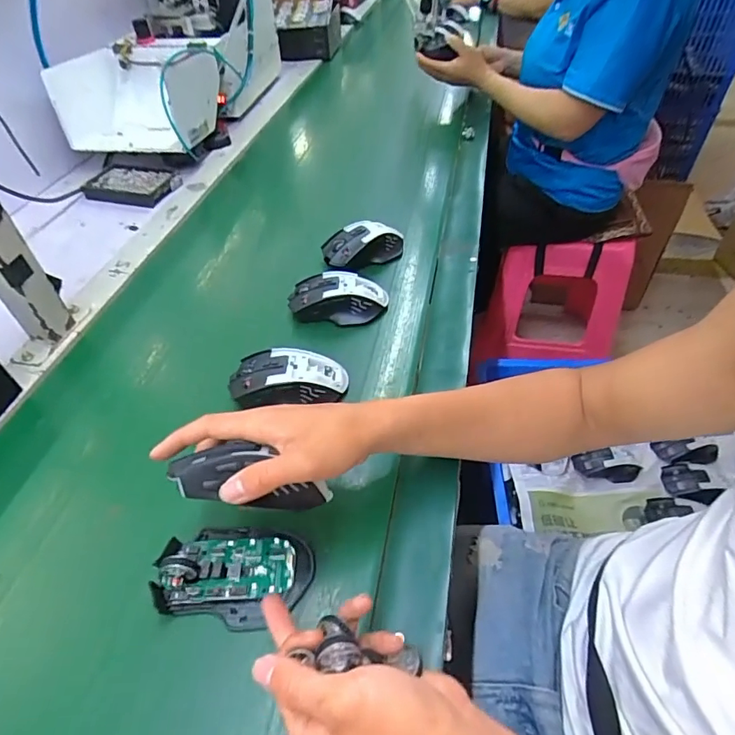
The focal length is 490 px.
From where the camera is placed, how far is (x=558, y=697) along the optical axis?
1.366 feet

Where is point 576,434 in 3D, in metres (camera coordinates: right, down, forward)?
(0.178, 0.057, 0.415)

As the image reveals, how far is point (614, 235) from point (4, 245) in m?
1.143

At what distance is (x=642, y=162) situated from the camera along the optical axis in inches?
40.15

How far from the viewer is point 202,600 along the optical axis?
357mm

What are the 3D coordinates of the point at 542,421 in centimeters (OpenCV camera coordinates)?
(14.4, 4.4, 40.0)

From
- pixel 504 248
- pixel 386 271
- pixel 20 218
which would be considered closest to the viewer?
pixel 386 271

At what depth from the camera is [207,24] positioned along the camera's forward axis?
0.929m

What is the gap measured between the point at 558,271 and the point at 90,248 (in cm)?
97.8

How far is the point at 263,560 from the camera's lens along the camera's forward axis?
376 millimetres

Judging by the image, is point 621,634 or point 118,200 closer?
point 621,634

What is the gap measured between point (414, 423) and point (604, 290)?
1.011m

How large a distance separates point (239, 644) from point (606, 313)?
3.879 ft

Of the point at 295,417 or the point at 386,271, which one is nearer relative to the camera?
the point at 295,417

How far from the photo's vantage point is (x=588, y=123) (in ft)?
3.096

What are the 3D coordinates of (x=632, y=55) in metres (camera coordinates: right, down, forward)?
(0.430, -0.507, 0.791)

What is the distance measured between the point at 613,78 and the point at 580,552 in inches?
30.39

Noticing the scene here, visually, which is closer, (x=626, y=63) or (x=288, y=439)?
(x=288, y=439)

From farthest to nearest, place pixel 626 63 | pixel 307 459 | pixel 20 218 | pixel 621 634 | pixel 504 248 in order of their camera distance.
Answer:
pixel 504 248 > pixel 626 63 > pixel 20 218 > pixel 621 634 > pixel 307 459

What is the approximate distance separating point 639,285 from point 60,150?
1.586 m

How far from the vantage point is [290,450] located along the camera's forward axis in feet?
1.089

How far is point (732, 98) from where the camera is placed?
5.928 ft

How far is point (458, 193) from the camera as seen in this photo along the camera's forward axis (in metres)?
0.755
